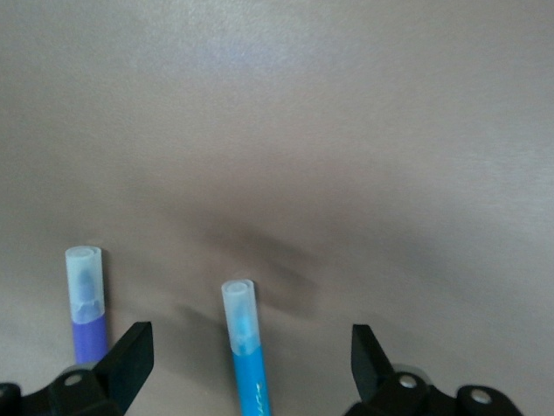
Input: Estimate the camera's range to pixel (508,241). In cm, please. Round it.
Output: It's about 16 cm away.
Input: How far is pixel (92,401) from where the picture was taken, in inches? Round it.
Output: About 4 in.
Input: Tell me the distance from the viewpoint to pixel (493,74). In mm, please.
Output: Roughly 140 mm.
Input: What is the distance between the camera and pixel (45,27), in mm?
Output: Around 142 mm.
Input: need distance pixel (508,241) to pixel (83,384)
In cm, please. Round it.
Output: It's about 18 cm.
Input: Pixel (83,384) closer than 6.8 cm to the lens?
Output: No
